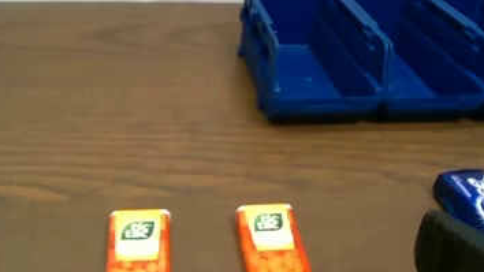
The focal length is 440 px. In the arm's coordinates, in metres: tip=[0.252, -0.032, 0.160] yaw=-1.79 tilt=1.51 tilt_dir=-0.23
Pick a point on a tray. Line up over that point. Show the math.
Tray: at (313, 104)
Spot straight below the gripper: below the picture
Error right in the picture ~ 0.097 m
Error up in the picture ~ 0.251 m
Picture right, in the arm's axes = (cos(yaw), sin(yaw)) = (cos(-1.79), sin(-1.79)) = (-0.217, -0.976)
Picture up, in the arm's axes = (-sin(yaw), cos(yaw)) = (0.976, -0.217)
Move = error right * picture right + error up * picture up = 0.097 * (-0.217, -0.976) + 0.251 * (0.976, -0.217) = (0.224, -0.149) m
Target = tip + move = (0.252, -0.032) + (0.224, -0.149) = (0.476, -0.181) m
Length of the move = sqrt(0.224**2 + (-0.149)**2) = 0.269 m
Lined up to begin with (within 0.02 m)? 0.269 >= 0.02, so no
